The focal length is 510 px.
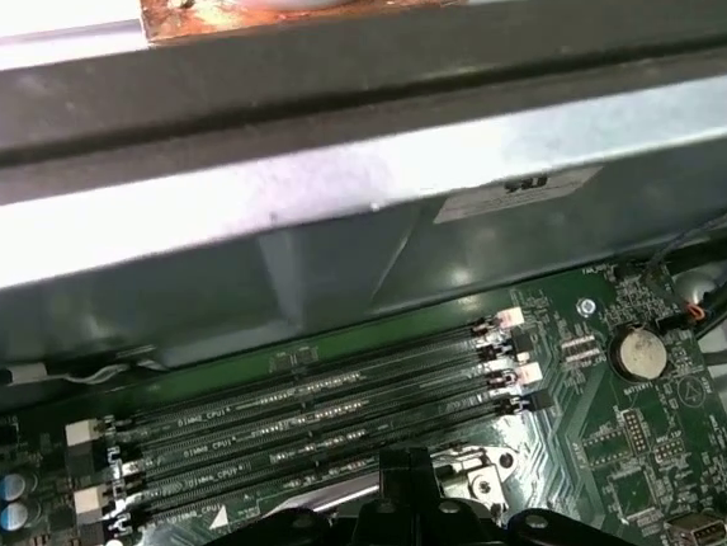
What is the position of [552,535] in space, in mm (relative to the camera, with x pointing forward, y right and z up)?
(101, 39, -54)

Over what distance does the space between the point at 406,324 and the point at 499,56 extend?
149 millimetres

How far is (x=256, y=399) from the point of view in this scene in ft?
0.590

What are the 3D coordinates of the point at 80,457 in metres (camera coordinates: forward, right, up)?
(0.156, -0.087, -0.057)

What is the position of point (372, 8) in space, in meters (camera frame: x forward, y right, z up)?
(0.244, 0.004, 0.129)

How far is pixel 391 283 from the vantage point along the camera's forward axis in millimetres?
141

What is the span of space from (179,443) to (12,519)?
2.03 inches

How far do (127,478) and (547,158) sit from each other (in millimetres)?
168

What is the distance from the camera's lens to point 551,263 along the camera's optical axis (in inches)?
7.46

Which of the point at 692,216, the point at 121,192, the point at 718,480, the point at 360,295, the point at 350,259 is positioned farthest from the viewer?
the point at 718,480

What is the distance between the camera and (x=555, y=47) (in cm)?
4.9

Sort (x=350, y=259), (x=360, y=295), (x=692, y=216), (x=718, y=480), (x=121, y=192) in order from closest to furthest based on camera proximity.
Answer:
(x=121, y=192)
(x=350, y=259)
(x=360, y=295)
(x=692, y=216)
(x=718, y=480)

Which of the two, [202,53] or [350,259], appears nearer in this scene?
[202,53]

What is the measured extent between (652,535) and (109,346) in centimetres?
19.9

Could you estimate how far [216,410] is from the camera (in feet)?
0.582

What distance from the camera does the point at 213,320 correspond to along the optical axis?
0.438 feet

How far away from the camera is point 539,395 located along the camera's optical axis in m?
0.174

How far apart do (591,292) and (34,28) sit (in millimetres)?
272

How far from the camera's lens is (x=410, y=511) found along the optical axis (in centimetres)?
10.9

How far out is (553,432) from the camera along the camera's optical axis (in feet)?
0.620

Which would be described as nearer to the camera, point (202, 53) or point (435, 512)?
point (202, 53)

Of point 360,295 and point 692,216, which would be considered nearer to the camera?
point 360,295
